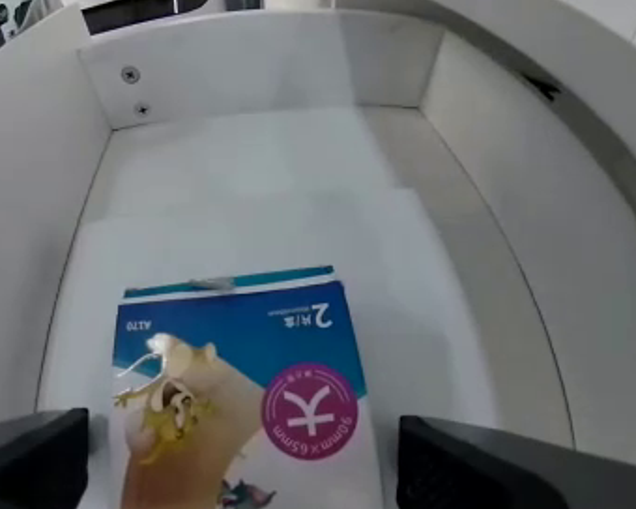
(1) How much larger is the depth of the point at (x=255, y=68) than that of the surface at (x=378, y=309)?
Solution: 2.7 in
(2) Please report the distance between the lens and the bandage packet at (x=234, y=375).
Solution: 3.3 in
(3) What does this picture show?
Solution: A blue and white printed box lies in a white, walled compartment, with a dark gripper finger on either side at the bottom of the view.
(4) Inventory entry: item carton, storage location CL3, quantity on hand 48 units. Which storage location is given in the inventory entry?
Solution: CL3
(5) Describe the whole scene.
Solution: The camera looks down into a white compartment with raised walls, one of which has two screws in it. A flat blue and white box with upside-down printing and a round purple badge lies near the bottom of the view. Two dark gripper fingers appear at the lower left and lower right.
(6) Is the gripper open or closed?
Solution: The gripper is open.
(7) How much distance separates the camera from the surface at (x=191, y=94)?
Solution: 7.9 in
